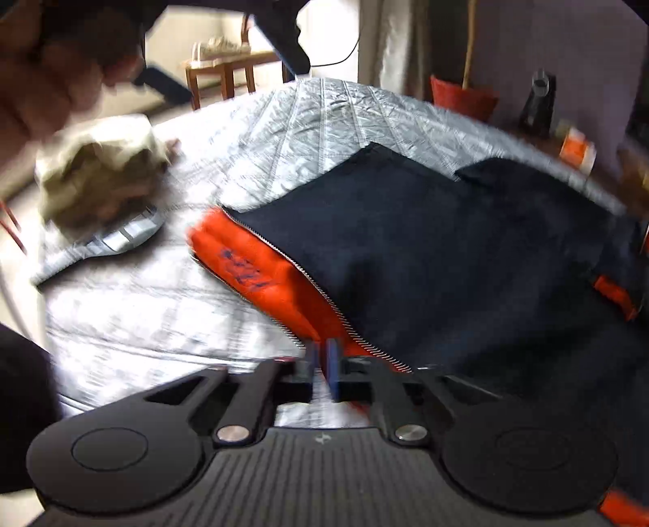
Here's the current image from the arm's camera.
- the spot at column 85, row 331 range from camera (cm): 16.6
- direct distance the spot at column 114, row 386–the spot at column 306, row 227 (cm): 16.4
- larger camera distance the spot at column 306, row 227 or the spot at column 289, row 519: spot at column 306, row 227
